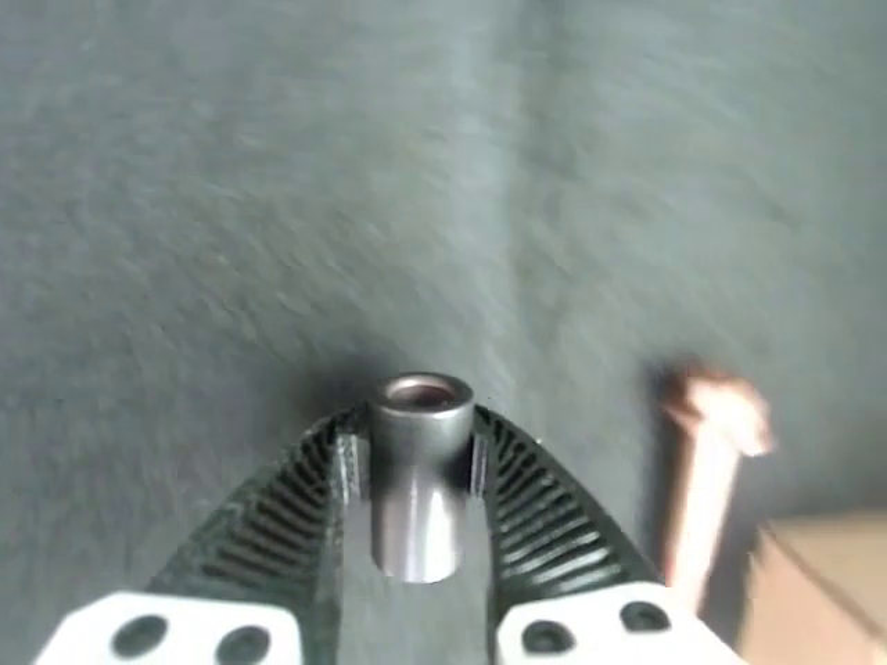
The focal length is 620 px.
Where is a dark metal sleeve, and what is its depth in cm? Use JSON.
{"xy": [419, 478], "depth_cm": 12.1}
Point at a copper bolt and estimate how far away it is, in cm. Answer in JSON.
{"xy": [707, 471], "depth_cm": 17.7}
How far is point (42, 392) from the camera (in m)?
0.135
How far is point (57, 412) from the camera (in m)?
0.137
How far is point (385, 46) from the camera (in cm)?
12.7
